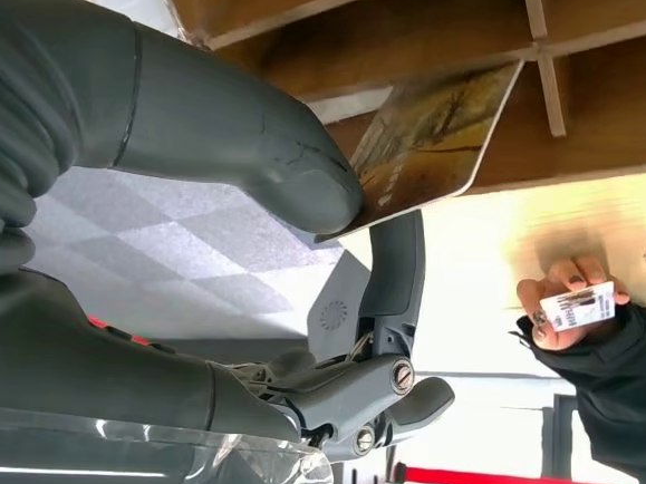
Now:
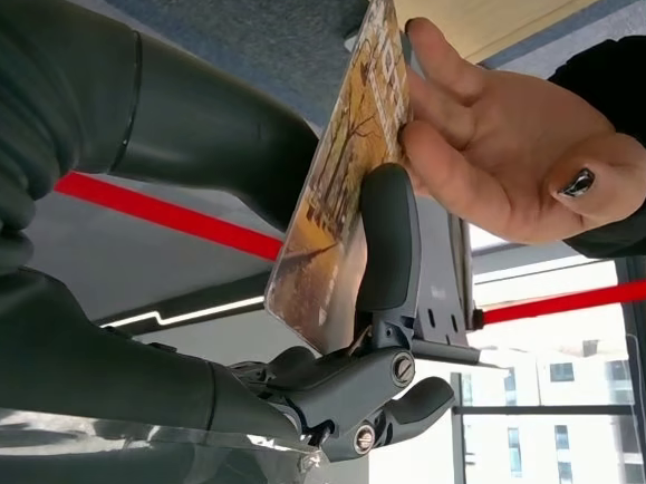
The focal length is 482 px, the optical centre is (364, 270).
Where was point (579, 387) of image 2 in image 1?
out of view
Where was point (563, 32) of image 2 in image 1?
hidden
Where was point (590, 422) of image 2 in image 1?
out of view
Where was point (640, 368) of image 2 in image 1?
out of view
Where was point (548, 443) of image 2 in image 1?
out of view
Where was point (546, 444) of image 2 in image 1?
out of view
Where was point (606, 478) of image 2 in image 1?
out of view
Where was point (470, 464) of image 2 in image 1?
out of view
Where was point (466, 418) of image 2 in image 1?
out of view
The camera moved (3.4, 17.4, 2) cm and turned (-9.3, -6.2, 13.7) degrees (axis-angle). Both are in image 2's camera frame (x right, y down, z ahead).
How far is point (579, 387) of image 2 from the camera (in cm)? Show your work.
Match in image 1: out of view, so can't triangulate
Estimated depth ≈ 360.1 cm
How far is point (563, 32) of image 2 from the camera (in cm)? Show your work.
Match in image 1: hidden, so can't triangulate
Estimated depth ≈ 154.9 cm
